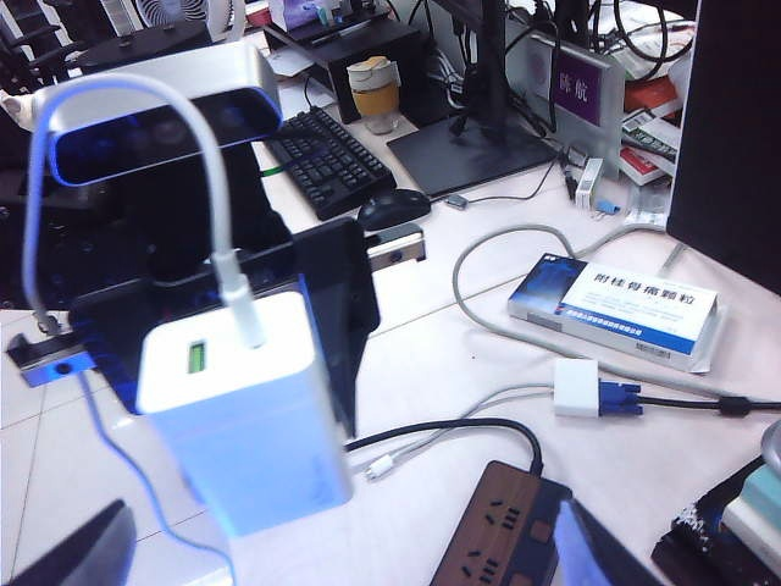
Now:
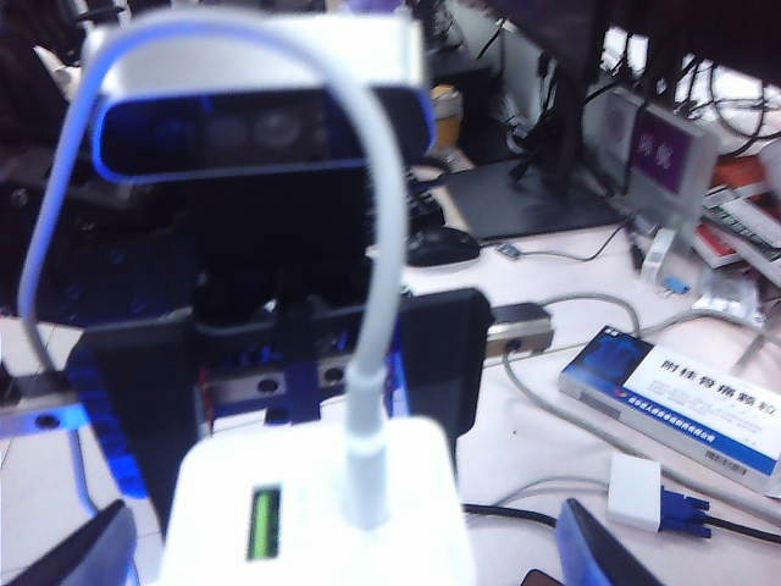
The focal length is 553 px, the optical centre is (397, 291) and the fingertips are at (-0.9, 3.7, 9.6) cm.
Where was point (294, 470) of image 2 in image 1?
[212, 331]
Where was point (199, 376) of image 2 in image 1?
[165, 317]
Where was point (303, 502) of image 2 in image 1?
[218, 344]
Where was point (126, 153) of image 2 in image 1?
[74, 168]
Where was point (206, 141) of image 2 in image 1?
[126, 149]
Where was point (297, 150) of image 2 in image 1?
[188, 144]
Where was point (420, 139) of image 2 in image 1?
[274, 121]
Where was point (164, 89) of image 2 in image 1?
[90, 120]
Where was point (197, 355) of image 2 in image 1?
[160, 303]
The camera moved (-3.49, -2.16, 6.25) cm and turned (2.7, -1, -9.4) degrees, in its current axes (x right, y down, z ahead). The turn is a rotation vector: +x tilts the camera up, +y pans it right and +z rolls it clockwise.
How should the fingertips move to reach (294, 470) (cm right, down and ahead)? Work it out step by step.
Match in image 1: (212, 331)
Lens distortion: small
Without the rotation = (212, 331) rotated by (-2.7, 1, 9.4) degrees = (216, 327)
Disparity in y = 327 - 470 = -143 px
Pixels from centre = 327 - 291 = 36 px
Depth = (focal length × move down - pixels from centre × move ahead) / disparity = (553 × (-2.16) - 36 × 6.25) / (-143) = (-1194.48 - 225) / (-143) = -1419.48 / (-143) = 9.9 cm
Right of the camera = (x - centre x) × depth / focal length = (294 - 397) × 9.9 / 553 = -1.8 cm
Down from the camera = (y - centre y) × depth / focal length = (470 - 291) × 9.9 / 553 = 3.2 cm
From the fingertips = (right, down, depth) - fingertips = (-1.8, 3.2, 9.9) - (-0.9, 3.7, 9.6) = (-0.9, -0.5, 0.3) cm
Would closing now pinch that exact spot? maybe
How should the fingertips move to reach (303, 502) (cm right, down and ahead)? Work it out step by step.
Match in image 1: (218, 344)
Lens distortion: small
Without the rotation = (218, 344) rotated by (-2.7, 1, 9.4) degrees = (219, 341)
Disparity in y = 341 - 502 = -161 px
Pixels from centre = 341 - 291 = 50 px
Depth = (focal length × move down - pixels from centre × move ahead) / disparity = (553 × (-2.16) - 50 × 6.25) / (-161) = (-1194.48 - 312.5) / (-161) = -1506.98 / (-161) = 9.4 cm
Right of the camera = (x - centre x) × depth / focal length = (303 - 397) × 9.4 / 553 = -1.6 cm
Down from the camera = (y - centre y) × depth / focal length = (502 - 291) × 9.4 / 553 = 3.6 cm
From the fingertips = (right, down, depth) - fingertips = (-1.6, 3.6, 9.4) - (-0.9, 3.7, 9.6) = (-0.7, -0.1, -0.2) cm
Would closing now pinch that exact spot? yes
